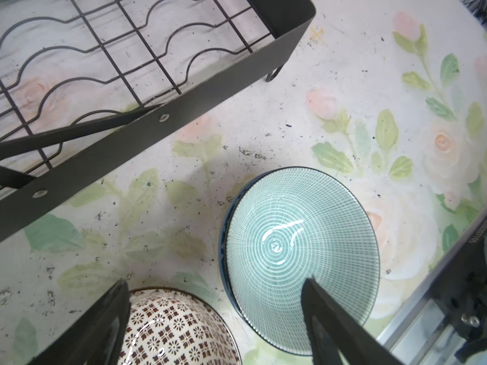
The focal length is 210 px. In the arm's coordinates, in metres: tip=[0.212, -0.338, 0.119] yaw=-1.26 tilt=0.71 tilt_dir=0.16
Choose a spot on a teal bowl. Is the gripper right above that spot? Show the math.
Teal bowl: pixel (297, 232)
Spot straight below the gripper: (200, 260)
Gap right in the picture ≈ 0.087 m
Gap up in the picture ≈ 0.023 m
Picture right, in the arm's axes = (cos(yaw), sin(yaw)) = (cos(-1.26), sin(-1.26)) = (0.306, -0.952)
Picture up, in the arm's axes = (-sin(yaw), cos(yaw)) = (0.952, 0.306)
Move = gap right * picture right + gap up * picture up = 0.087 * (0.306, -0.952) + 0.023 * (0.952, 0.306) = (0.049, -0.076) m
Goal = tip + move = (0.212, -0.338) + (0.049, -0.076) = (0.261, -0.414) m
Length of the move = sqrt(0.049^2 + (-0.076)^2) = 0.090 m
Lined up (within 0.02 m)? 0.090 >= 0.02, so no
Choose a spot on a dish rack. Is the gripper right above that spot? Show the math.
Dish rack: pixel (64, 82)
Spot straight below the gripper: (200, 260)
Gap right in the picture ≈ -0.134 m
Gap up in the picture ≈ 0.158 m
Picture right, in the arm's axes = (cos(yaw), sin(yaw)) = (cos(-1.26), sin(-1.26)) = (0.306, -0.952)
Picture up, in the arm's axes = (-sin(yaw), cos(yaw)) = (0.952, 0.306)
Move = gap right * picture right + gap up * picture up = -0.134 * (0.306, -0.952) + 0.158 * (0.952, 0.306) = (0.109, 0.176) m
Goal = tip + move = (0.212, -0.338) + (0.109, 0.176) = (0.321, -0.162) m
Length of the move = sqrt(0.109^2 + 0.176^2) = 0.207 m
Lined up (within 0.02 m)? 0.207 >= 0.02, so no
